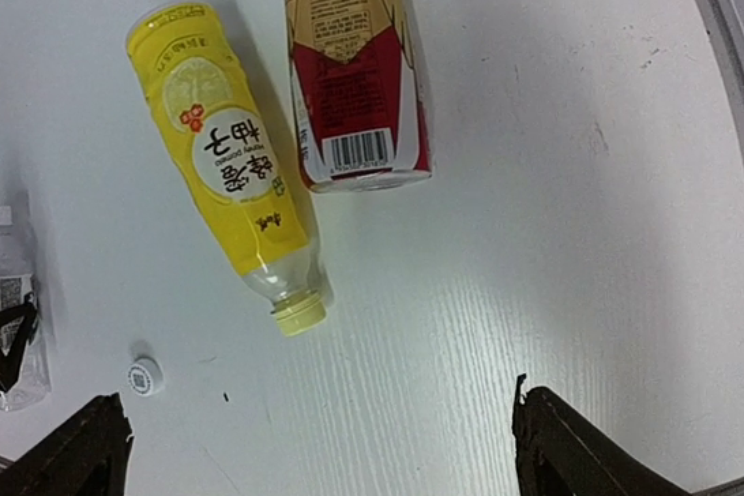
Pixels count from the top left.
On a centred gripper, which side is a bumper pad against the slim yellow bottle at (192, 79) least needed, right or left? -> Right.
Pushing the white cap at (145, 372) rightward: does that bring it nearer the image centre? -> Yes.
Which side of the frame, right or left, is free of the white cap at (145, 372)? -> Right.
